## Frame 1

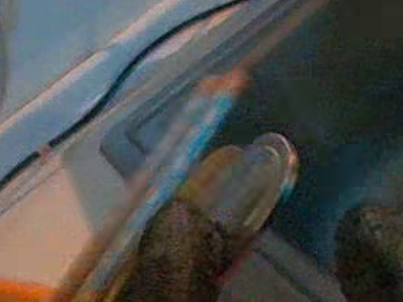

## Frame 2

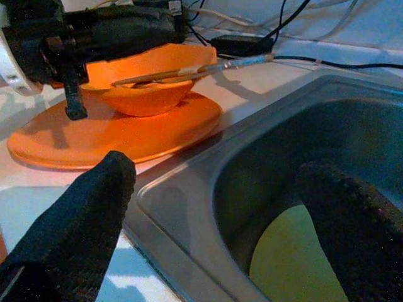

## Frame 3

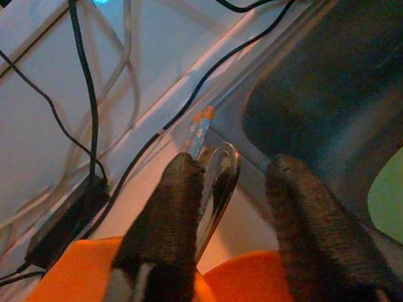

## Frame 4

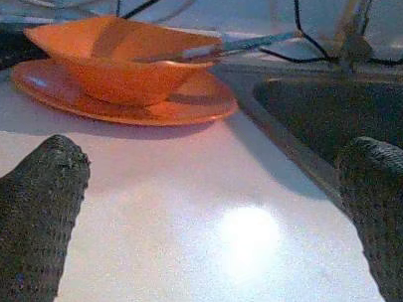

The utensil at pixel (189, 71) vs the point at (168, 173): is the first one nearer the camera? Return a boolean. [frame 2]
False
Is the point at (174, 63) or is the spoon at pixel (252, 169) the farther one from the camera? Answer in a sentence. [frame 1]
Given the point at (174, 63) and the spoon at pixel (252, 169), the farther one from the lens is the point at (174, 63).
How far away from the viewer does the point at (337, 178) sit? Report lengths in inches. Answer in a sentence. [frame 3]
Along the camera's viewing axis, the point at (337, 178) is 14.1 in out.
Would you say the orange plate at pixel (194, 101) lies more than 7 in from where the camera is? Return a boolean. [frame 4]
True
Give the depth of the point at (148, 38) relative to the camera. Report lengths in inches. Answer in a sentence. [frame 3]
The point at (148, 38) sits 15.4 in from the camera.
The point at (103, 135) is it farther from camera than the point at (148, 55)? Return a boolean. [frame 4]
False
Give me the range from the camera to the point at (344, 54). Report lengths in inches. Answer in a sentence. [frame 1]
Seen from the camera, the point at (344, 54) lies at a depth of 16.1 in.
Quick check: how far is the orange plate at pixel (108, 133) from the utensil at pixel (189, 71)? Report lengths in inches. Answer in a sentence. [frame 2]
The segment joining the orange plate at pixel (108, 133) and the utensil at pixel (189, 71) has a length of 4.7 in.
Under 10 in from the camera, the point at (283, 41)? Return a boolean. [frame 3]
False
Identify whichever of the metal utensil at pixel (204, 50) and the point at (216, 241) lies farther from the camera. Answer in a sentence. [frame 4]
Between the point at (216, 241) and the metal utensil at pixel (204, 50), the one that lies farther from the camera is the metal utensil at pixel (204, 50).
